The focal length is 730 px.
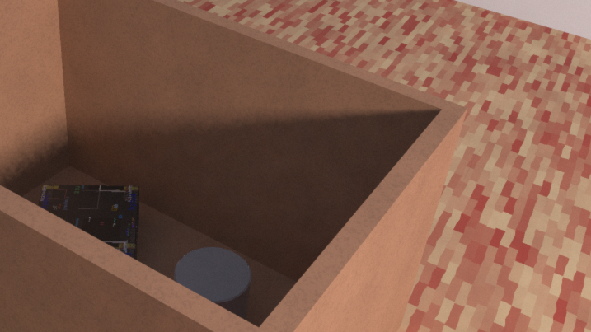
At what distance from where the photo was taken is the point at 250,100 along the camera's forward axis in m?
0.573

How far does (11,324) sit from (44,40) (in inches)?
12.04

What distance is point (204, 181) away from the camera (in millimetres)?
646

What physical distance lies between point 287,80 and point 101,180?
27.0cm

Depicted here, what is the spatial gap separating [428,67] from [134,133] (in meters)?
0.493

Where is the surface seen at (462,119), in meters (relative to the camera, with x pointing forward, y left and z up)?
(0.495, -0.113, 0.031)

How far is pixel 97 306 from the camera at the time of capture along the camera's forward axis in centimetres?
35.5

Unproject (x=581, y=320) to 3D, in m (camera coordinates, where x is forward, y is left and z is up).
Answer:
(0.659, -0.255, -0.137)

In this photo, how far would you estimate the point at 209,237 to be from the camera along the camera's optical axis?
67.9 cm

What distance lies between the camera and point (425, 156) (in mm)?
444

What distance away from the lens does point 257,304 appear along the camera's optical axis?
621mm

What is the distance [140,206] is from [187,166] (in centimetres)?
8.6

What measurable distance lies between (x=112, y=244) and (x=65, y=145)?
6.42 inches

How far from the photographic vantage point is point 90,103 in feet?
2.212

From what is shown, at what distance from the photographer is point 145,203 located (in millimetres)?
705

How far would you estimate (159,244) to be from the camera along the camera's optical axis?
0.664m

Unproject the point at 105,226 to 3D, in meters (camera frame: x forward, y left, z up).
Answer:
(0.620, 0.163, -0.052)
